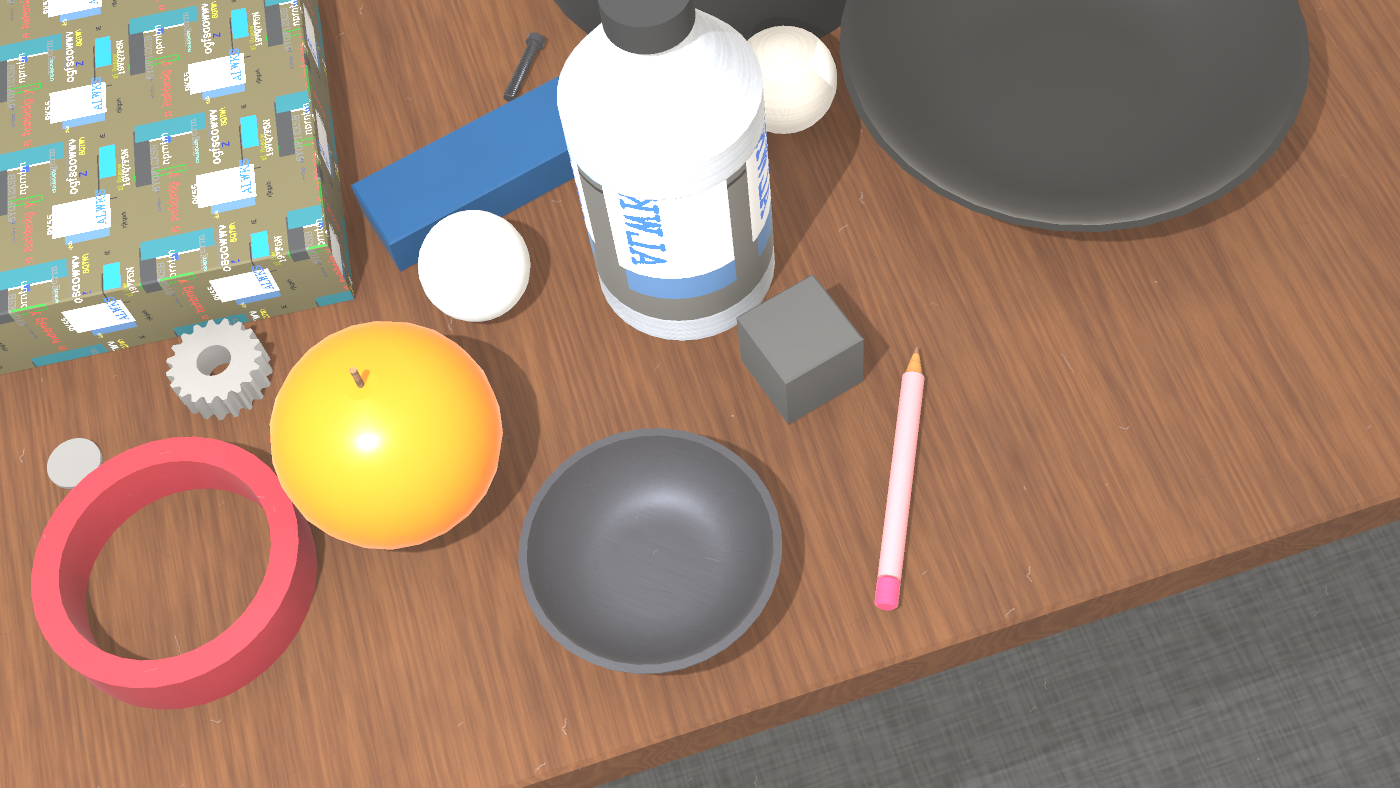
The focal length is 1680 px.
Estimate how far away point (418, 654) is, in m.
0.594
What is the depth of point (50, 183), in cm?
65.5
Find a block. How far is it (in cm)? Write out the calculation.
Pixel: (801, 348)
Endpoints: (772, 297), (831, 399)
Apparent size = √((831 - 772)² + (399 - 297)²) = 118 px
Physical size ≈ 4.5 cm
Depth = focal length · physical size / apparent size = 1680 · 4.5 / 118 = 64.1 cm
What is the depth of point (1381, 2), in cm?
69.8
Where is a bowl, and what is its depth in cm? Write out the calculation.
Pixel: (1077, 100)
Endpoints: (859, 116), (1296, 116)
Apparent size = 1296 - 859 = 437 px
Physical size ≈ 16.4 cm
Depth = focal length · physical size / apparent size = 1680 · 16.4 / 437 = 63.0 cm
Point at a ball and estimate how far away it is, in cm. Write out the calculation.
Pixel: (794, 77)
Endpoints: (785, 26), (807, 127)
Apparent size = √((807 - 785)² + (127 - 26)²) = 103 px
Physical size ≈ 4.0 cm
Depth = focal length · physical size / apparent size = 1680 · 4.0 / 103 = 65.2 cm
